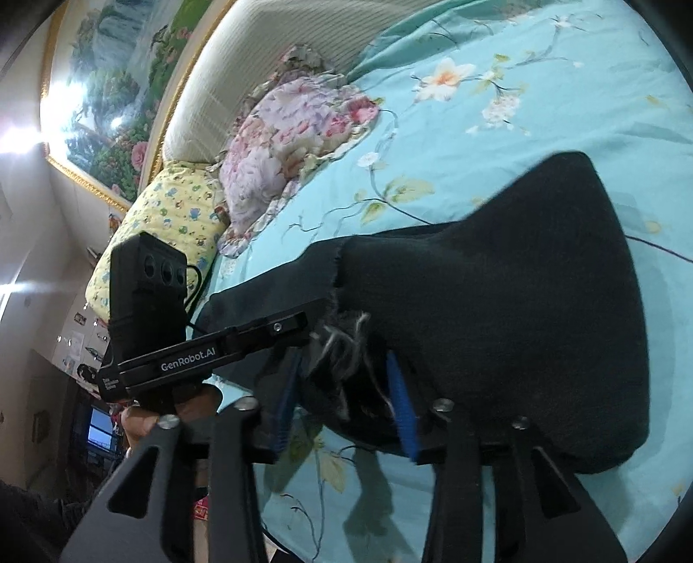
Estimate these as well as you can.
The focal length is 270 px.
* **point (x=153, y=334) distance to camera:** 14.4 cm.
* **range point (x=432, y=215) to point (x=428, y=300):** 9.3 cm.
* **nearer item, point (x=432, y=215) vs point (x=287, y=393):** Point (x=287, y=393).
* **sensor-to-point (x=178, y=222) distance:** 58.9 cm.
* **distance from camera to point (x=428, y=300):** 12.2 cm.
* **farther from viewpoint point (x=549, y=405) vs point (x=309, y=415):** Point (x=309, y=415).
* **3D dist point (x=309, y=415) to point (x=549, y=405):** 16.6 cm.
